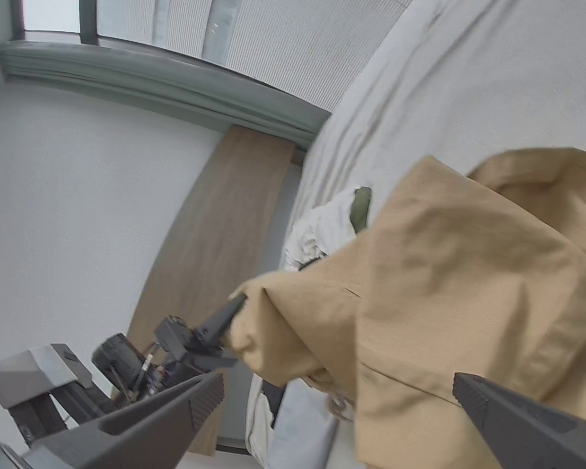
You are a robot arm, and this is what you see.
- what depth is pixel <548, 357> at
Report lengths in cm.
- Approximately 6.3 cm.
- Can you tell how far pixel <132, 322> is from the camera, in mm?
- Approximately 793 mm.
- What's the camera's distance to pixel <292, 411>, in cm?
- Approximately 36.1 cm.
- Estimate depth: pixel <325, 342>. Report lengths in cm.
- Approximately 17.6 cm.
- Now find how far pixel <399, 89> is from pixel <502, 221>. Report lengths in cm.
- Approximately 48.4 cm.
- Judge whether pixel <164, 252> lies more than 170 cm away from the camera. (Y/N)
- N.
